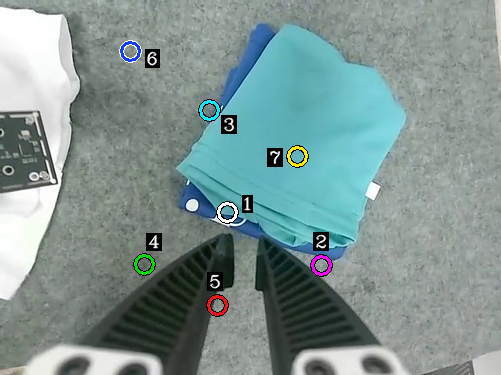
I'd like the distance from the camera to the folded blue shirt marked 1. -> Around 27.4 cm.
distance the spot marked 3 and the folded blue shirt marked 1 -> About 9.0 cm apart.
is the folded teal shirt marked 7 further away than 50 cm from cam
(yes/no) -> no
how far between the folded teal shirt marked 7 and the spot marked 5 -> It's about 14.2 cm.
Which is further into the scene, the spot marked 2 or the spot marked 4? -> Looks like the spot marked 2.
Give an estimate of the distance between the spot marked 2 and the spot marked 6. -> roughly 24.8 cm
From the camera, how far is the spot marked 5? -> Roughly 30.0 cm.
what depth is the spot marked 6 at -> Approximately 28.3 cm.
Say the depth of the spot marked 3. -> Roughly 30.1 cm.
